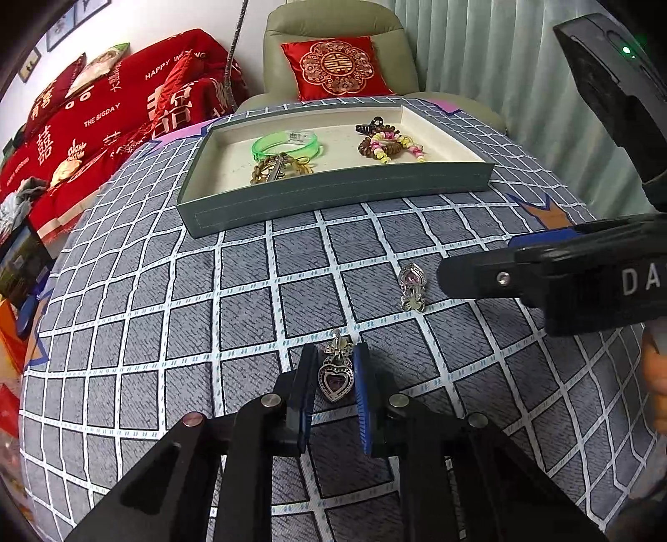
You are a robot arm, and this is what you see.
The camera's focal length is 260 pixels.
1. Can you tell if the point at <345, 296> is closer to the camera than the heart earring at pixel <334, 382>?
no
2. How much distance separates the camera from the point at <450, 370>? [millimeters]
The point at <450, 370> sits about 122 mm away.
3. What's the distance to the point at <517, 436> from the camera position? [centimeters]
9.5 cm, roughly.
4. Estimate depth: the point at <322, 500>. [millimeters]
Estimated at 85 mm.
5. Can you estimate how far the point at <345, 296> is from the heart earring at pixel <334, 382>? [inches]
2.0 in
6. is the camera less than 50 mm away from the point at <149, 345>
no
